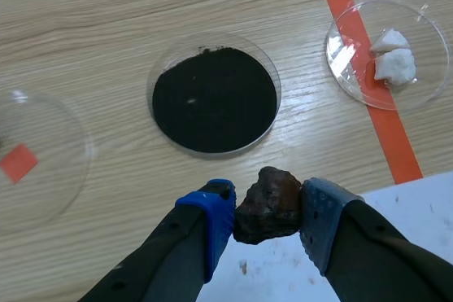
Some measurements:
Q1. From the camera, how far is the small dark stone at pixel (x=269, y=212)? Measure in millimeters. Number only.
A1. 135

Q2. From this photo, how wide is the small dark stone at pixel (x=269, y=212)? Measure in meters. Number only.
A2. 0.027

